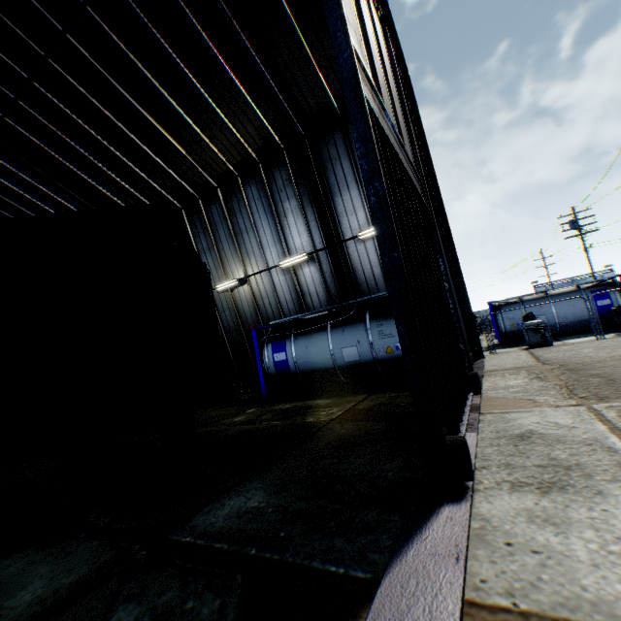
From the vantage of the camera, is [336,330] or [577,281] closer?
[336,330]

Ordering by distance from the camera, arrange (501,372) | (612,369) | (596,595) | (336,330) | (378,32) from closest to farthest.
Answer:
(596,595) → (612,369) → (378,32) → (501,372) → (336,330)

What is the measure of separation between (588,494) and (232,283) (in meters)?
15.9

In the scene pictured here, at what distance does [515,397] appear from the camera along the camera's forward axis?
5844 millimetres

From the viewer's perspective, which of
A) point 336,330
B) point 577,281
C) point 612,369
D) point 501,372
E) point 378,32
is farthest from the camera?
point 577,281

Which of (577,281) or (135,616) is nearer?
(135,616)

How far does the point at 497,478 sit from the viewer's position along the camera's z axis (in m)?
3.08

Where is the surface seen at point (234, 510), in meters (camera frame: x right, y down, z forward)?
(-0.85, 2.24, 3.47)

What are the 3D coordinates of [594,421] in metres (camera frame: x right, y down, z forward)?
(3.68, 1.44, 4.02)

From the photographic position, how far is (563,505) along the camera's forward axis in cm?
250

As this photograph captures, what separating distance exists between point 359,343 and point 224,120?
11098 millimetres

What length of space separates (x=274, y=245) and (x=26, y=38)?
1164cm

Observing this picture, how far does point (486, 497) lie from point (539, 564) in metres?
0.85

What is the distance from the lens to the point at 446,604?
1.76 metres

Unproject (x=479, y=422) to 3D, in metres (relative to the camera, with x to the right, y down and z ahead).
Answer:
(2.63, 1.74, 4.83)

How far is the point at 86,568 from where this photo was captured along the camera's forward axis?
2.90 metres

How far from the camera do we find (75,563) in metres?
3.02

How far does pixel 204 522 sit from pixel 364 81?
18.6 feet

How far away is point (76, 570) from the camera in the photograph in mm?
2902

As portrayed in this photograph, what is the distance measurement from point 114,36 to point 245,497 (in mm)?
15479

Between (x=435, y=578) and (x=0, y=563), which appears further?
(x=0, y=563)

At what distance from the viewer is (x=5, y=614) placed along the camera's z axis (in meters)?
2.47

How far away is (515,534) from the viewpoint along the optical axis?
2273mm
